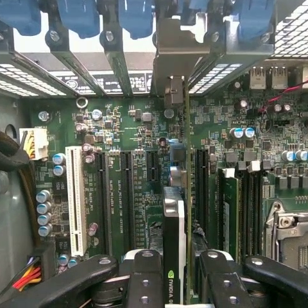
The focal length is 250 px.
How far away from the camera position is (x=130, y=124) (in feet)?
0.681

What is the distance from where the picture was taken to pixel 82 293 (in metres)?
0.084

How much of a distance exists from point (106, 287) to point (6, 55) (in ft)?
0.312

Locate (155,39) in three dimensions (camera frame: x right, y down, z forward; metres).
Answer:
(0.000, -0.044, 0.098)

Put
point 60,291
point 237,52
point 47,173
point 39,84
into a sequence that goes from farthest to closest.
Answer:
point 47,173, point 39,84, point 237,52, point 60,291

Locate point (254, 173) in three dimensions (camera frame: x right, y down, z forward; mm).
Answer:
(81, 15, 201)

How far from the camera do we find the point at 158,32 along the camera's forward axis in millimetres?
96

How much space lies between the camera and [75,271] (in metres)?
0.090

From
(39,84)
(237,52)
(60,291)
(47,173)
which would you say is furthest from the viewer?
(47,173)

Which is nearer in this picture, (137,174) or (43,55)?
(43,55)

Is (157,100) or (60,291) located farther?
(157,100)

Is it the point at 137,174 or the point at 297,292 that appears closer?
the point at 297,292

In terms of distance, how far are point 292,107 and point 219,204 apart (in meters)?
0.104

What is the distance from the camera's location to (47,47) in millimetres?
99

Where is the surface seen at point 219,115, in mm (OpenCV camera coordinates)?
(55, -32, 210)

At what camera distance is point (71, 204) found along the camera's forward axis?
0.198 metres

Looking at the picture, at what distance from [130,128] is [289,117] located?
13.6 centimetres

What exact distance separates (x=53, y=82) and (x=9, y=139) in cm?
5.2

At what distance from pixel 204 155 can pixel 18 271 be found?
16.7cm

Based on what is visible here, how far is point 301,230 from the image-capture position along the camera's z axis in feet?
0.699

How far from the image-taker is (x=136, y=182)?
0.211 meters

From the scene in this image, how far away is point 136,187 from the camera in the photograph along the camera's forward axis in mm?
211

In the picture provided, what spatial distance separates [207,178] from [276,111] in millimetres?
79
